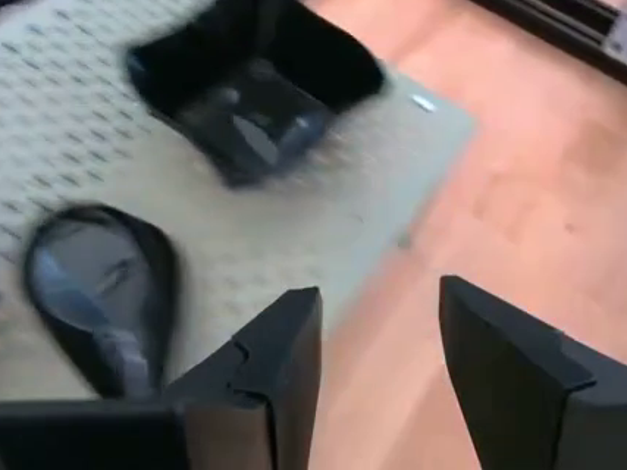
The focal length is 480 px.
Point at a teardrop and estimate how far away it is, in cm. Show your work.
Pixel: (99, 282)
Opposite edges: (95, 389), (104, 206)
Span in the image = sqrt((104 - 95)^2 + (389 - 206)^2) = 183 px
Real span: about 6.8 cm
Depth = focal length * real span / span in the image = 480 * 6.8 / 183 = 17.8 cm
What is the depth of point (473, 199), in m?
0.404
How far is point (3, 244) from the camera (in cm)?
19.4
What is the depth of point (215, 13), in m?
0.216
